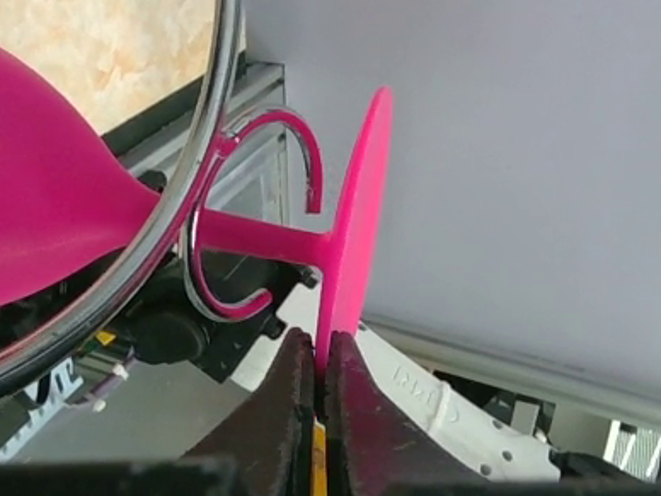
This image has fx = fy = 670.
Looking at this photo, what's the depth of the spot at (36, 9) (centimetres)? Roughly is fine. 37 cm
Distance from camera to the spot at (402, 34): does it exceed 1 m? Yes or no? no
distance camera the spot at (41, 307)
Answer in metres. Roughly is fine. 0.40 m
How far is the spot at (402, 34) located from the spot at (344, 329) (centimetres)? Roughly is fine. 50 cm
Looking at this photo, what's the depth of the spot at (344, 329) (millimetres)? 156 mm
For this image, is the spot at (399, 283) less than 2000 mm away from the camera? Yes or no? yes
